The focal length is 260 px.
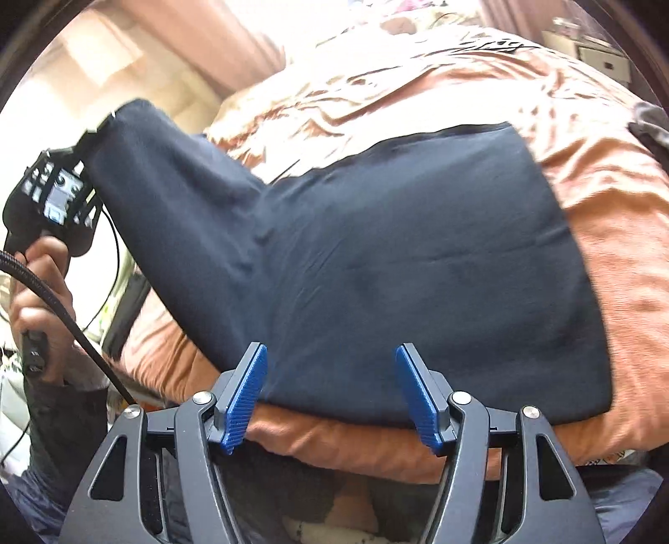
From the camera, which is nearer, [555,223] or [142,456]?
[142,456]

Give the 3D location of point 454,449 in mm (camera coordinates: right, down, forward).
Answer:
(35, 48, 58)

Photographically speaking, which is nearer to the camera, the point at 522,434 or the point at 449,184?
the point at 522,434

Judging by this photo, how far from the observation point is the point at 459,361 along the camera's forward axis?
0.183m

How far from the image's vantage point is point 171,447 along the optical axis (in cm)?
6.5

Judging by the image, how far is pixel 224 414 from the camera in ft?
0.236

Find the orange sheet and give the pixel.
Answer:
[618,234]

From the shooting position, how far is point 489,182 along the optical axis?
23.1 centimetres

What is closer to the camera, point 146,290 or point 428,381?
point 428,381

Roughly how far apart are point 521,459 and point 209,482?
0.275 feet

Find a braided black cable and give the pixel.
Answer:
(71,322)

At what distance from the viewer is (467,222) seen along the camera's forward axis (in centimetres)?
22.8

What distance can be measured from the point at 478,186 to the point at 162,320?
1.716ft

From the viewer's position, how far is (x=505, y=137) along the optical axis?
0.835 feet

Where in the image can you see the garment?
[396, 271]

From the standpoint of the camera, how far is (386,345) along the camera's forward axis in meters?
0.218

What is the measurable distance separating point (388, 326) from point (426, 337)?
0.035 metres

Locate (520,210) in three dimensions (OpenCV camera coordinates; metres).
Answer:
(0.184, -0.068, 0.202)

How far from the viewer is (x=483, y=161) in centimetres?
24.7

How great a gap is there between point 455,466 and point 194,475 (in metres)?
0.066
